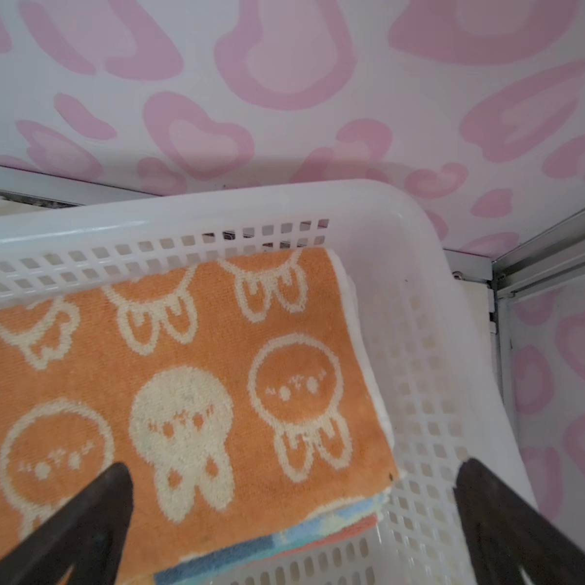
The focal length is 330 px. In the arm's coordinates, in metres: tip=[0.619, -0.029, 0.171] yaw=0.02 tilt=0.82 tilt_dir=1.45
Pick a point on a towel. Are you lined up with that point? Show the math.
Towel: pixel (199, 372)
Going straight down, the gripper lands at: (267, 452)
Error right in the image ~ -0.036 m
Error up in the image ~ 0.037 m
Image right, in the arm's axes = (cos(yaw), sin(yaw)) = (cos(0.02), sin(0.02)) = (1.000, 0.020)
Image up, in the arm's axes = (-sin(yaw), cos(yaw)) = (-0.020, 1.000)
Move = error right * image right + error up * image up = -0.036 * (1.000, 0.020) + 0.037 * (-0.020, 1.000) = (-0.037, 0.036) m
Target = tip + move = (0.619, -0.029) + (-0.037, 0.036) = (0.582, 0.007) m
Distance to move = sqrt((-0.037)**2 + 0.036**2) = 0.052 m
Lined up (within 0.02 m)? 0.052 >= 0.02, so no
